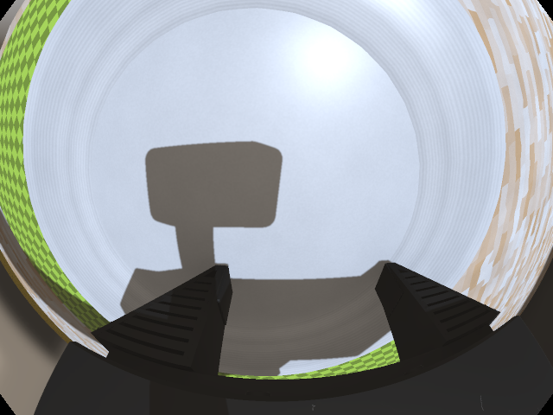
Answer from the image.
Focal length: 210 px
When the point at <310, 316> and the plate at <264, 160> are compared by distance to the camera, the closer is the plate at <264, 160>.
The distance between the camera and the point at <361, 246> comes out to 3.0 inches.
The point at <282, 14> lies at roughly 1.7 inches from the camera.
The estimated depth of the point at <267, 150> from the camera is 2.4 inches.
